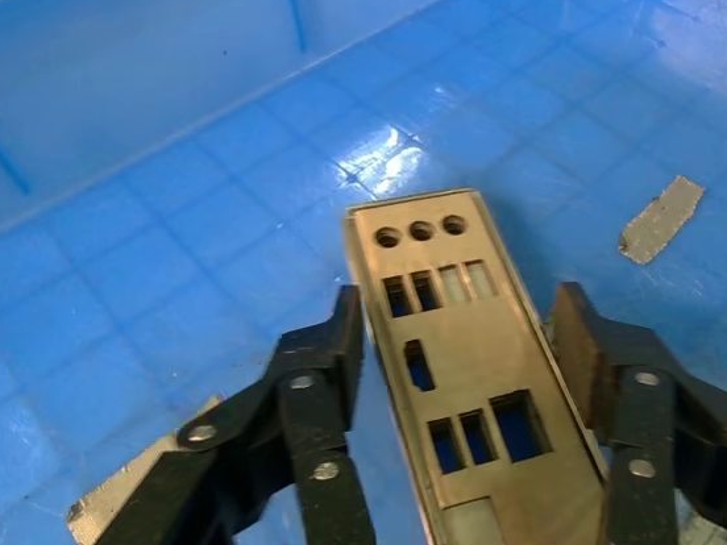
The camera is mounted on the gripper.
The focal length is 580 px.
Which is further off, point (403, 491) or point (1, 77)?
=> point (1, 77)
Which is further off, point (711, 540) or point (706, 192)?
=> point (706, 192)
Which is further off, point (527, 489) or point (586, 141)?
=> point (586, 141)
